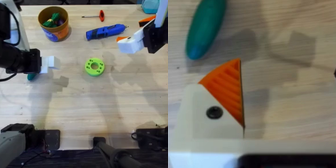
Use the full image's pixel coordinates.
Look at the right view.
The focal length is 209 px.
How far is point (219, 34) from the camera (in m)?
0.262
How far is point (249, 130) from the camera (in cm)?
30.7
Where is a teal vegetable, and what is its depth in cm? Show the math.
Pixel: (205, 24)
Edges: (192, 20), (219, 29)
Size in pixels = √((219 - 192)² + (29 - 20)²) = 28 px
Real size ≈ 3.2 cm
Distance = focal length × real size / size in pixels = 209 × 3.2 / 28 = 23.9 cm
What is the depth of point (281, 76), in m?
0.290
